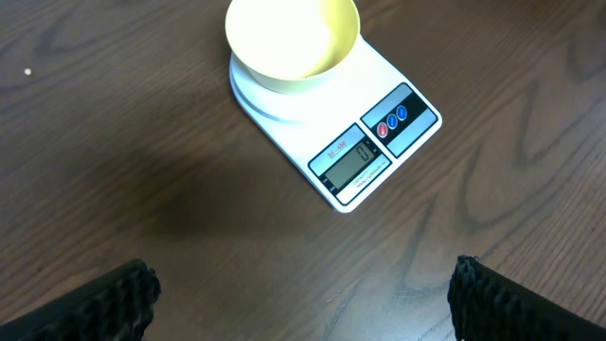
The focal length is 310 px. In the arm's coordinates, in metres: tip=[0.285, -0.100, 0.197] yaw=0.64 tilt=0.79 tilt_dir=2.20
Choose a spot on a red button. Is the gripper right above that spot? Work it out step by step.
Red button: pixel (382, 128)
Going straight down, the gripper lands at: (301, 277)
Offset right in the image ≈ 0.080 m
Offset up in the image ≈ 0.145 m
Image right, in the arm's axes = (cos(yaw), sin(yaw)) = (cos(0.64), sin(0.64)) = (0.802, 0.597)
Image up, in the arm's axes = (-sin(yaw), cos(yaw)) = (-0.597, 0.802)
Move = offset right × image right + offset up × image up = 0.080 × (0.802, 0.597) + 0.145 × (-0.597, 0.802) = (-0.022, 0.164) m
Goal = tip + move = (0.285, -0.100) + (-0.022, 0.164) = (0.263, 0.064) m
Length of the move = √((-0.022)² + 0.164²) = 0.165 m
Lined up (within 0.02 m)? 0.165 ≥ 0.02, so no
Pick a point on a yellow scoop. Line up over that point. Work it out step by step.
Yellow scoop: pixel (291, 36)
Going straight down, the gripper lands at: (301, 277)
Offset right in the image ≈ -0.014 m
Offset up in the image ≈ 0.232 m
Image right, in the arm's axes = (cos(yaw), sin(yaw)) = (cos(0.64), sin(0.64)) = (0.802, 0.597)
Image up, in the arm's axes = (-sin(yaw), cos(yaw)) = (-0.597, 0.802)
Move = offset right × image right + offset up × image up = -0.014 × (0.802, 0.597) + 0.232 × (-0.597, 0.802) = (-0.150, 0.178) m
Goal = tip + move = (0.285, -0.100) + (-0.150, 0.178) = (0.135, 0.078) m
Length of the move = √((-0.150)² + 0.178²) = 0.233 m
Already lined up (within 0.02 m)? 0.233 ≥ 0.02, so no
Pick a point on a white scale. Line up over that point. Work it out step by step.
White scale: pixel (347, 127)
Going straight down, the gripper lands at: (301, 277)
Offset right in the image ≈ 0.045 m
Offset up in the image ≈ 0.144 m
Image right, in the arm's axes = (cos(yaw), sin(yaw)) = (cos(0.64), sin(0.64)) = (0.802, 0.597)
Image up, in the arm's axes = (-sin(yaw), cos(yaw)) = (-0.597, 0.802)
Move = offset right × image right + offset up × image up = 0.045 × (0.802, 0.597) + 0.144 × (-0.597, 0.802) = (-0.050, 0.142) m
Goal = tip + move = (0.285, -0.100) + (-0.050, 0.142) = (0.235, 0.042) m
Length of the move = √((-0.050)² + 0.142²) = 0.151 m
Already lined up (within 0.02 m)? 0.151 ≥ 0.02, so no
